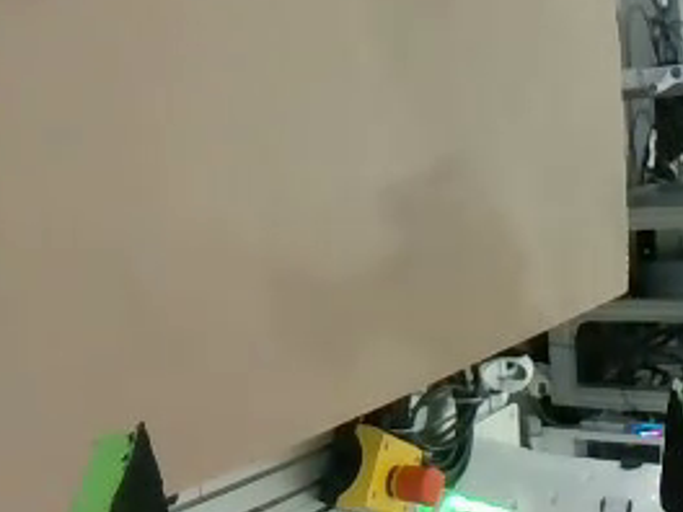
The surface at [140, 298] is at a depth of 21 in.
The direct distance between the surface at [270, 86] and the surface at [140, 298] works out to 7 in.
The straight-line distance between the surface at [495, 394] and the surface at [373, 29] is 21 in.
The surface at [53, 484] and the surface at [267, 327] sit about 7 in from each other.
The camera is separated from the surface at [495, 394] by 43 in.
